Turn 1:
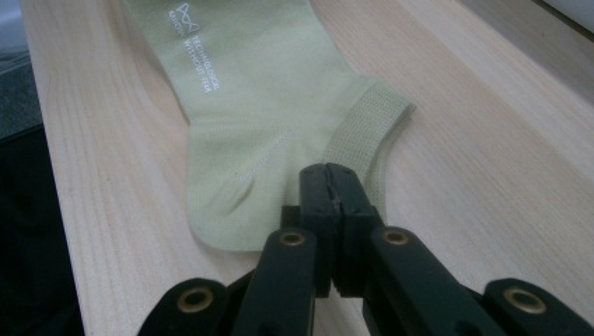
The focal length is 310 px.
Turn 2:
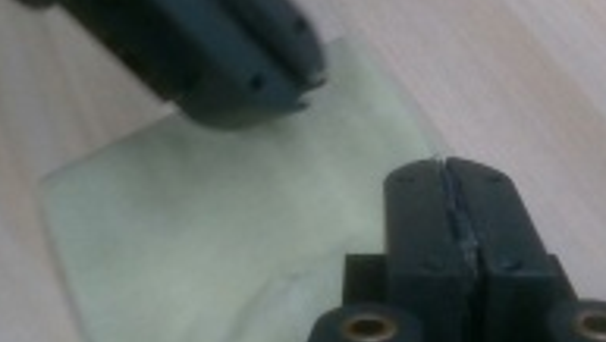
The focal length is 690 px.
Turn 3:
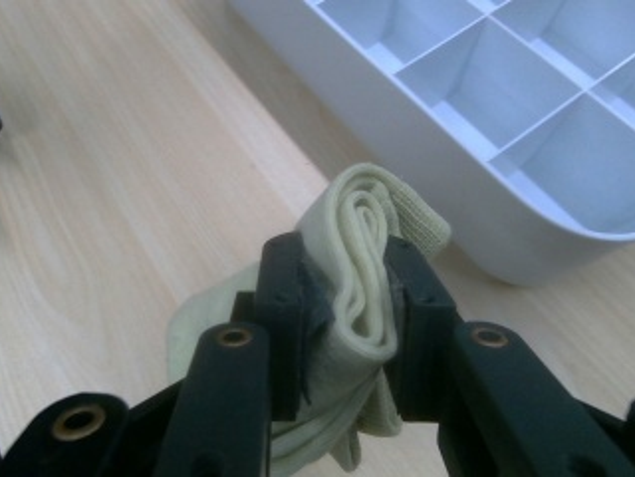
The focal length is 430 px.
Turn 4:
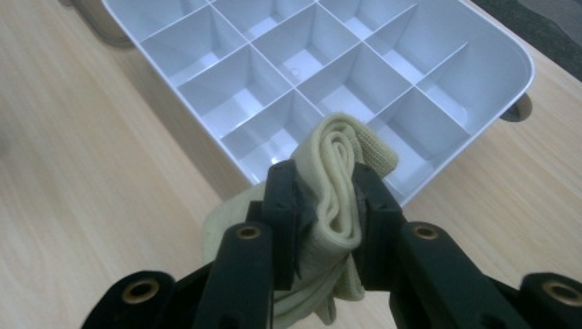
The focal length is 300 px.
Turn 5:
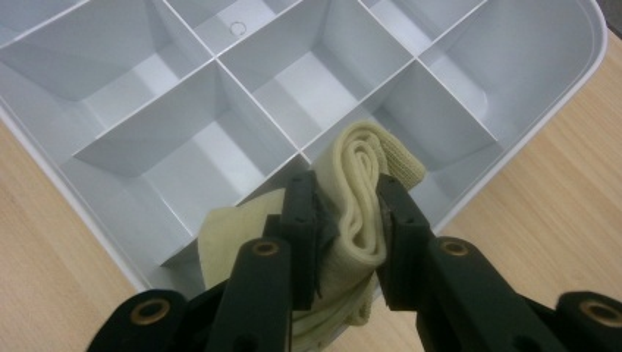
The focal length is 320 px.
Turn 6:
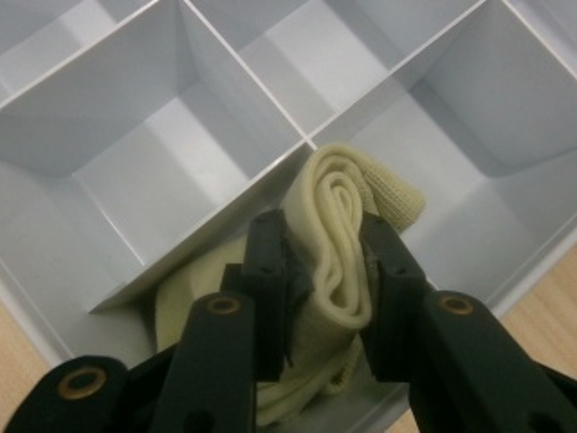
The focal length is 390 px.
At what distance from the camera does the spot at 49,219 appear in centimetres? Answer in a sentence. The spot at 49,219 lies at roughly 12.1 cm from the camera.
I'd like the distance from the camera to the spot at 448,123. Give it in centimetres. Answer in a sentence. Measured from the camera, the spot at 448,123 is 17.2 cm away.
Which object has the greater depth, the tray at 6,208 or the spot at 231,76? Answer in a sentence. Ranking the tray at 6,208 and the spot at 231,76 by depth, the farther comes out as the spot at 231,76.
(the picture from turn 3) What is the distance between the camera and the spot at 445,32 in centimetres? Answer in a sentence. Relative to the camera, the spot at 445,32 sits at a depth of 24.9 cm.
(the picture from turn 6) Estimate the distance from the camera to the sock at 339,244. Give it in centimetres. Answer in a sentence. The sock at 339,244 is at a depth of 8.9 cm.
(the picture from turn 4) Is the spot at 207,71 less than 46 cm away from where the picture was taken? yep
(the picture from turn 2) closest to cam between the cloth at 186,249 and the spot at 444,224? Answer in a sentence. The nearer to the camera, of the cloth at 186,249 and the spot at 444,224, is the spot at 444,224.
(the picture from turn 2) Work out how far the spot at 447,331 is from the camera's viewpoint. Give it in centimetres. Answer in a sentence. From the lens, the spot at 447,331 is about 7.1 cm away.
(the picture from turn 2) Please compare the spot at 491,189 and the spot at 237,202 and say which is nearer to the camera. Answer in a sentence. Out of the spot at 491,189 and the spot at 237,202, closest to the camera is the spot at 491,189.
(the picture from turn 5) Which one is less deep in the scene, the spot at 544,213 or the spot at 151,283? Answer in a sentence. From the camera's viewpoint, the closer of the spot at 544,213 and the spot at 151,283 is the spot at 151,283.
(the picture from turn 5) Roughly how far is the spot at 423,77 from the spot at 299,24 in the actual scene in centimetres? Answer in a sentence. The distance separating the spot at 423,77 and the spot at 299,24 is roughly 7.3 cm.
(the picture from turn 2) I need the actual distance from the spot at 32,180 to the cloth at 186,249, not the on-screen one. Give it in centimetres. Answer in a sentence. The estimated distance from the cloth at 186,249 to the spot at 32,180 is 4.3 cm.
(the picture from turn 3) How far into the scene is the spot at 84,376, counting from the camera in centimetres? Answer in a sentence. From the lens, the spot at 84,376 is about 21.9 cm away.
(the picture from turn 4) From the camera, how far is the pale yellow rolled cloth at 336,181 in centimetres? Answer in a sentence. Seen from the camera, the pale yellow rolled cloth at 336,181 lies at a depth of 8.9 cm.
